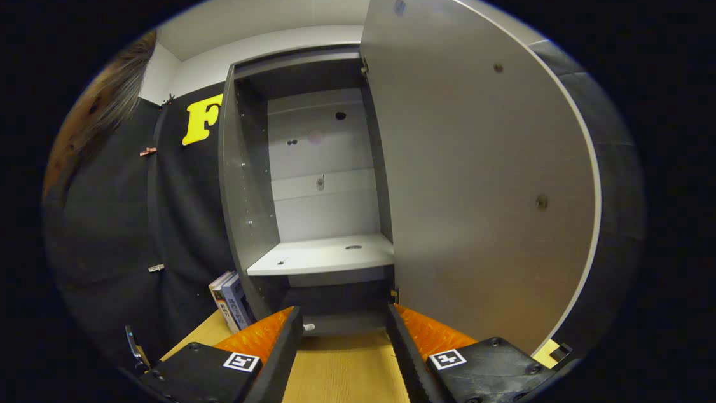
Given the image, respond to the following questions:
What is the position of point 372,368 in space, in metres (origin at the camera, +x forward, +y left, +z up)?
(0.337, -0.047, -0.463)

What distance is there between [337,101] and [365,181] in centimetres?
34.5

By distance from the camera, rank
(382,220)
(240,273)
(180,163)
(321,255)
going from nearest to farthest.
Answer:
(240,273)
(321,255)
(382,220)
(180,163)

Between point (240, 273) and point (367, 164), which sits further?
point (367, 164)

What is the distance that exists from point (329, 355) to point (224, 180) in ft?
1.86

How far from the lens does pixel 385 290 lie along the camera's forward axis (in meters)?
0.59

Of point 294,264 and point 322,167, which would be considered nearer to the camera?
point 294,264

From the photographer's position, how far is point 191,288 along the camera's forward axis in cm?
65.2

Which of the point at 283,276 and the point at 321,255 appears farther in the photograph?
the point at 283,276

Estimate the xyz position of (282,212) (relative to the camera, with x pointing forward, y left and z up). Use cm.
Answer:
(61.1, 23.8, -3.8)

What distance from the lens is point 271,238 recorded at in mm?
548

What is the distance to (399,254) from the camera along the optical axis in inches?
15.33

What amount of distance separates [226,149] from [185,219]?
0.66m

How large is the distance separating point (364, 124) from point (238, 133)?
0.40 metres

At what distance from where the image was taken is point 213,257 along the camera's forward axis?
0.71m

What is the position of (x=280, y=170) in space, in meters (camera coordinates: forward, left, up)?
(0.616, 0.247, 0.119)

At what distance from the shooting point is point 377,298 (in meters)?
0.55

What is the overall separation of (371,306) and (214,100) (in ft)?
4.28

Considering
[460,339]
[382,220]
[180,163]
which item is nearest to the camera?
[460,339]

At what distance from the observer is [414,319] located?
109mm

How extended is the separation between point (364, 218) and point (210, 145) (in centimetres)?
82.6

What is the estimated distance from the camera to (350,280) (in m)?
0.66

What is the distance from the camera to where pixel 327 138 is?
24.90 inches
